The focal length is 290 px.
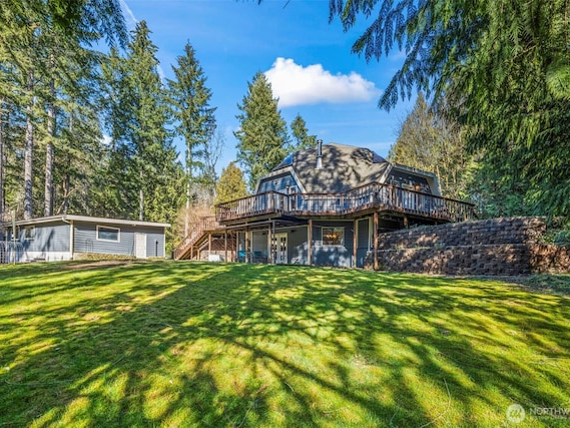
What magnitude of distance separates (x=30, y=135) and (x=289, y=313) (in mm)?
21974

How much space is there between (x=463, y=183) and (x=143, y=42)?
31.4m

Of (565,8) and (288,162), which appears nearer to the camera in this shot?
(565,8)

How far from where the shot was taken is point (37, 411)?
2129 millimetres

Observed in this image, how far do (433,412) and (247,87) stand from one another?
37175mm

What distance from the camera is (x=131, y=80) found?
26.7 meters

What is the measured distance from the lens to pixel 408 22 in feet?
10.9

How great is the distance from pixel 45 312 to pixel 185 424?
11.4ft

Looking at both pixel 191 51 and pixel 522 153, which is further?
pixel 191 51

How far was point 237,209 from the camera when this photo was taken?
16932mm

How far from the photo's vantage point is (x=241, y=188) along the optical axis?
29096mm

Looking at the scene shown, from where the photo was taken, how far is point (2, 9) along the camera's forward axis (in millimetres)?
3887

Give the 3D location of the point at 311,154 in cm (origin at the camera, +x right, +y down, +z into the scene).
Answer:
(169, -390, 1935)

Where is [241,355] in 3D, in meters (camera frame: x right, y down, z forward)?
(-0.46, 1.48, 3.06)

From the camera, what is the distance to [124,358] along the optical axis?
114 inches

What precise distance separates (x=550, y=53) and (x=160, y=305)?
5.33 meters

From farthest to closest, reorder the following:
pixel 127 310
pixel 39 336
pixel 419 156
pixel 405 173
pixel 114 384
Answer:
pixel 419 156 > pixel 405 173 > pixel 127 310 > pixel 39 336 > pixel 114 384

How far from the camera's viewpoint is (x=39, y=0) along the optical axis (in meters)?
3.48

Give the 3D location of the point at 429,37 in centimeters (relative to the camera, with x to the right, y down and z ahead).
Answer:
(176, -216, 363)

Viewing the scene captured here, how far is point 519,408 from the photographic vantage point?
233 centimetres

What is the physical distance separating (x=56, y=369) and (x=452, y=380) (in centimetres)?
362

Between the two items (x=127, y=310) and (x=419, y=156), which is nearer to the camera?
(x=127, y=310)

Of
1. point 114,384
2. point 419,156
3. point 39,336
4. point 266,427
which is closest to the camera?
point 266,427
